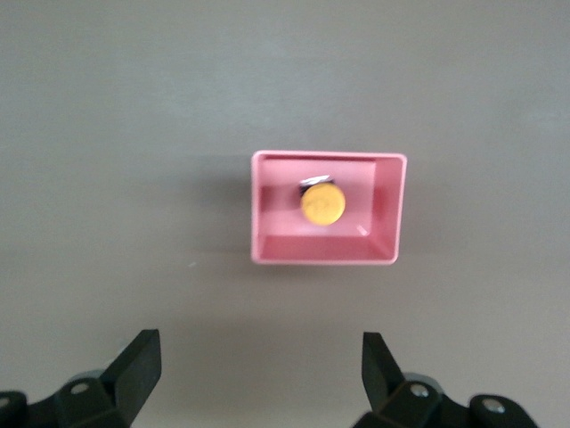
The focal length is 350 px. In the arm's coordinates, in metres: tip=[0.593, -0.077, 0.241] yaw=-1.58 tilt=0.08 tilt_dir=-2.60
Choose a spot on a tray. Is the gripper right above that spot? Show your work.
Tray: at (268, 251)
Spot straight below the gripper: (267, 228)
Offset right in the picture ≈ 0.001 m
Offset up in the picture ≈ -0.014 m
Picture right, in the arm's axes = (cos(yaw), sin(yaw)) = (cos(-1.58), sin(-1.58)) = (-0.009, -1.000)
Picture up, in the arm's axes = (-sin(yaw), cos(yaw)) = (1.000, -0.009)
Move = offset right * picture right + offset up * picture up = 0.001 * (-0.009, -1.000) + (-0.014) * (1.000, -0.009) = (-0.014, -0.001) m
Target = tip + move = (0.593, -0.077) + (-0.014, -0.001) = (0.579, -0.078) m
Length of the move = sqrt((-0.014)^2 + (-0.001)^2) = 0.014 m
Lined up (within 0.02 m)? 0.014 < 0.02, so yes
